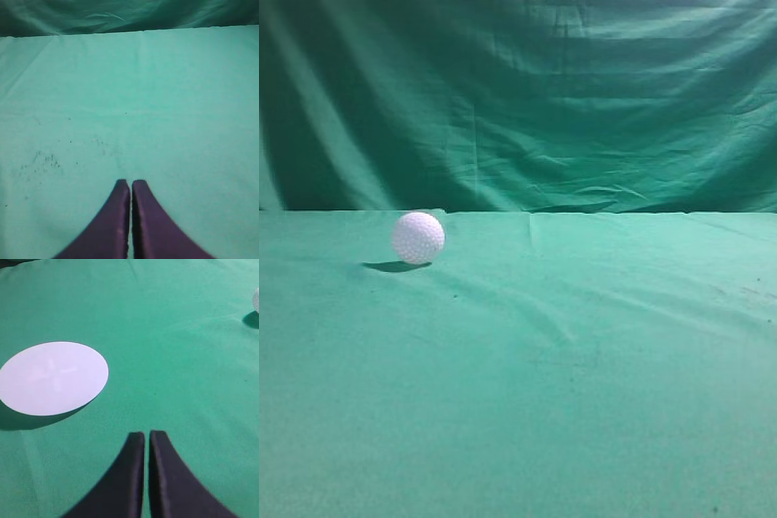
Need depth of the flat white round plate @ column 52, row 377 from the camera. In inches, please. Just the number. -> 13.6
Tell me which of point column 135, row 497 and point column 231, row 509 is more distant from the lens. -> point column 231, row 509
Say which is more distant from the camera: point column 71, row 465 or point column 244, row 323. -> point column 244, row 323
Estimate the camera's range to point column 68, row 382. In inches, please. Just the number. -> 13.4
